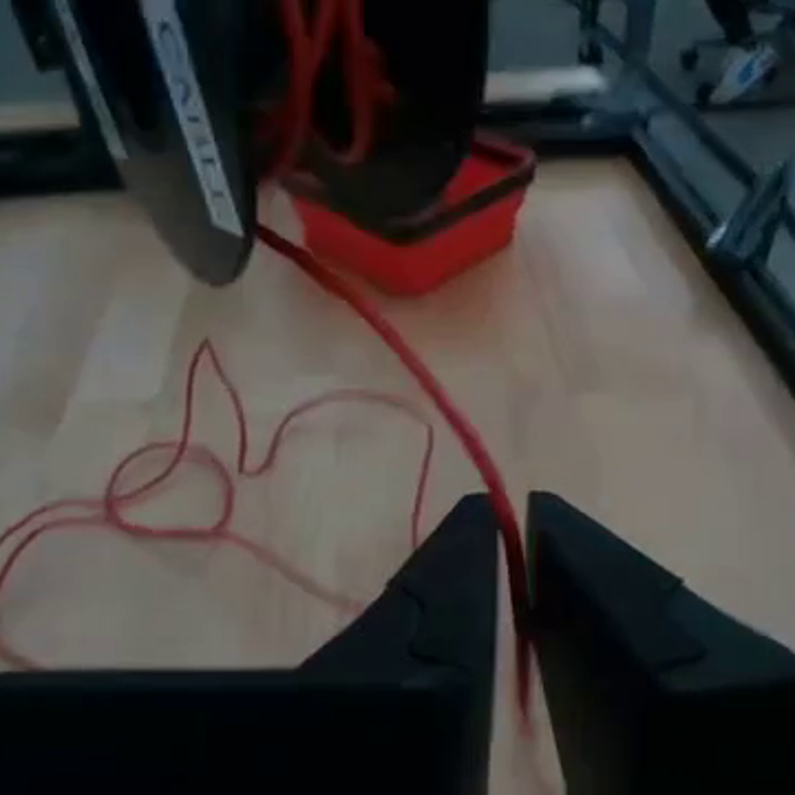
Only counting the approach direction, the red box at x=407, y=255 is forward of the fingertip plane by 281 millimeters.
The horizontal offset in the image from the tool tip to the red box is 28 millimeters to the left.
